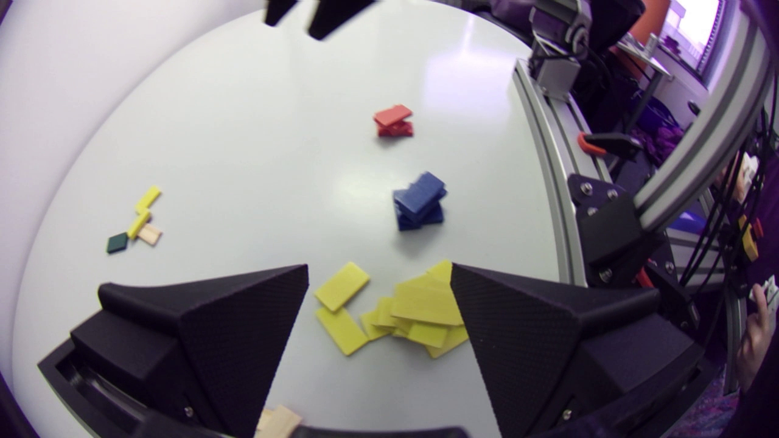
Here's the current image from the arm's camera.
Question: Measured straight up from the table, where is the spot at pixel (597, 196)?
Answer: 4.6 cm

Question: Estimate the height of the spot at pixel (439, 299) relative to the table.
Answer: 4.1 cm

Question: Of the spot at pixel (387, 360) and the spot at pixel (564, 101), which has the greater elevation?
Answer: the spot at pixel (564, 101)

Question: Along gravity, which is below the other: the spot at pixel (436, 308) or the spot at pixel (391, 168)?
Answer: the spot at pixel (391, 168)

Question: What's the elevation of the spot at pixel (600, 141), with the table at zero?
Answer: 5.6 cm

